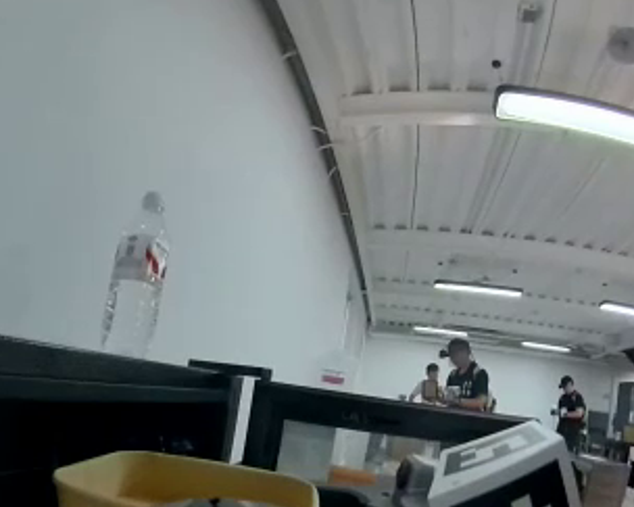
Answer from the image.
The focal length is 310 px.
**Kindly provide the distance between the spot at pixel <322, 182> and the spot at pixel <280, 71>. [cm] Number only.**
94.9

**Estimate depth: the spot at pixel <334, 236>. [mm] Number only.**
2988

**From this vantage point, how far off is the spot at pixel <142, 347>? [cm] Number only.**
32.7

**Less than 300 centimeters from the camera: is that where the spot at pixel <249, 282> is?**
yes

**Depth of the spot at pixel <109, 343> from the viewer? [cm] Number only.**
30.1

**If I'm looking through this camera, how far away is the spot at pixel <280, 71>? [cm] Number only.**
169.3

